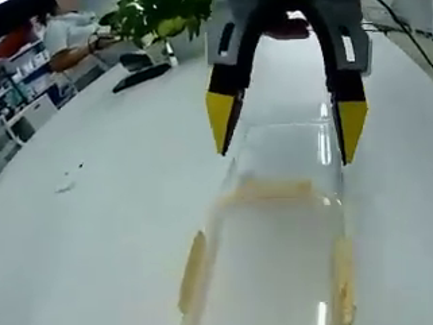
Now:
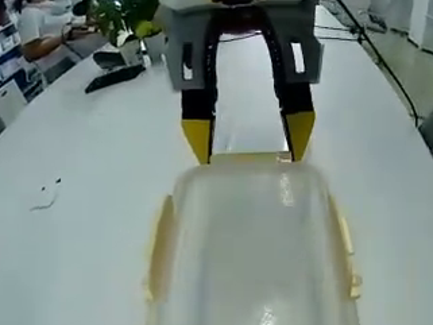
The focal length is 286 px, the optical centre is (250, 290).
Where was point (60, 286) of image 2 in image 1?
[71, 263]
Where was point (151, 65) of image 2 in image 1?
[178, 64]
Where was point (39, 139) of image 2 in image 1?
[67, 136]
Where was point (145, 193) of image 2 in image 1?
[166, 168]
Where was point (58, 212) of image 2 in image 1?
[79, 195]
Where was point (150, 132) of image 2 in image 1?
[175, 117]
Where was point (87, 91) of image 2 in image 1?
[114, 91]
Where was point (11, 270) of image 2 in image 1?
[28, 253]
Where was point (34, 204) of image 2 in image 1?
[57, 191]
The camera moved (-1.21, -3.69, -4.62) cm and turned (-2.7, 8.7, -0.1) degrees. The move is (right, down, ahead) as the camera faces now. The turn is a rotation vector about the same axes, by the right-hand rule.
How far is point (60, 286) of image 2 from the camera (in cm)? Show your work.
Match in image 1: (71, 263)
Lens distortion: too large to triangulate
Depth by eye ≈ 28.0 cm
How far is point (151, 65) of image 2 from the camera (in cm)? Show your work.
Match in image 1: (178, 64)
Lens distortion: too large to triangulate
Depth by eye ≈ 57.2 cm
